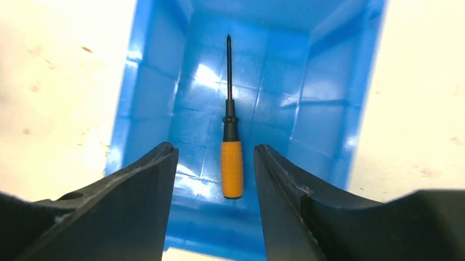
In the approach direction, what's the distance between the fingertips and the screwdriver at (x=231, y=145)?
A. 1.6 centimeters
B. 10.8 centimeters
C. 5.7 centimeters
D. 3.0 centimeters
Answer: C. 5.7 centimeters
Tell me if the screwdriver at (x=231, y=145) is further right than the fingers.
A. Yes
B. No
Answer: A. Yes
